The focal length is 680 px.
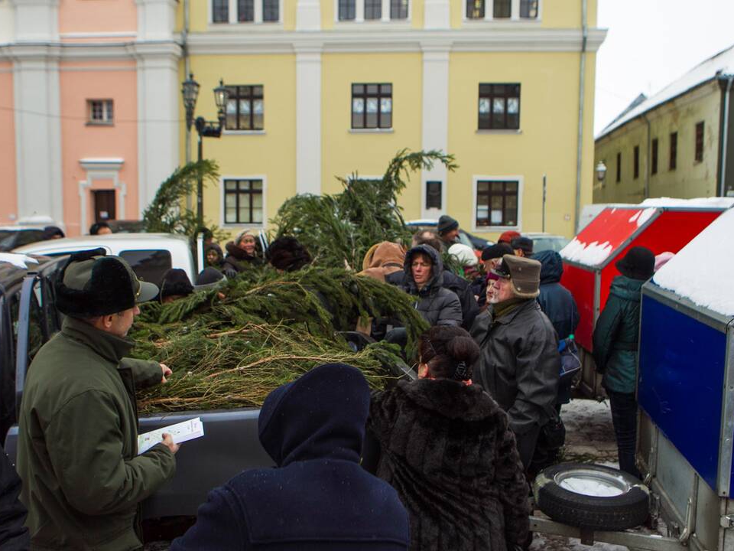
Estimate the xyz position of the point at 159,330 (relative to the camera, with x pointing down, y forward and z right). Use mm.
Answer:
(334, 4182, -1266)

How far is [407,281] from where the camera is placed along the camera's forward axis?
18.6 feet

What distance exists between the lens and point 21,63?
25487mm

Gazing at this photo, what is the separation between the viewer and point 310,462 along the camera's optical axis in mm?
1652

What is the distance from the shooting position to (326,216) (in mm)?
7579

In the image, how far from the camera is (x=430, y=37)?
2498cm

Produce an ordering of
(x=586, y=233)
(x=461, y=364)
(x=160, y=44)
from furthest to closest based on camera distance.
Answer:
1. (x=160, y=44)
2. (x=586, y=233)
3. (x=461, y=364)

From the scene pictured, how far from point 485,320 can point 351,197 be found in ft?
12.4

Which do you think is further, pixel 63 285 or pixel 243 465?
pixel 243 465

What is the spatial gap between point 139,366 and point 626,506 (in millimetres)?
2525

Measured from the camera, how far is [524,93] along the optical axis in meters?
25.1

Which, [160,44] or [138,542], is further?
[160,44]

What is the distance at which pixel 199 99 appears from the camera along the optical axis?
85.9ft

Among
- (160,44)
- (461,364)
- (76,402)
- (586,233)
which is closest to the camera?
(76,402)

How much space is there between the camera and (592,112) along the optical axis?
24.9 meters

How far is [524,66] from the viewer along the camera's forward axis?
25.1 metres

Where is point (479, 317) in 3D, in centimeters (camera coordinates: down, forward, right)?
(30, 481, 79)

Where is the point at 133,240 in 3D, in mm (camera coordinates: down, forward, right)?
(-361, 7112, -2421)

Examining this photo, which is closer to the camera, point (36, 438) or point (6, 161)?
point (36, 438)

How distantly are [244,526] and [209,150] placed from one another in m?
25.6

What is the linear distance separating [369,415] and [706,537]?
175 cm

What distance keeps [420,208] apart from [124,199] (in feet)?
36.8

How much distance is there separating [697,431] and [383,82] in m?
23.6
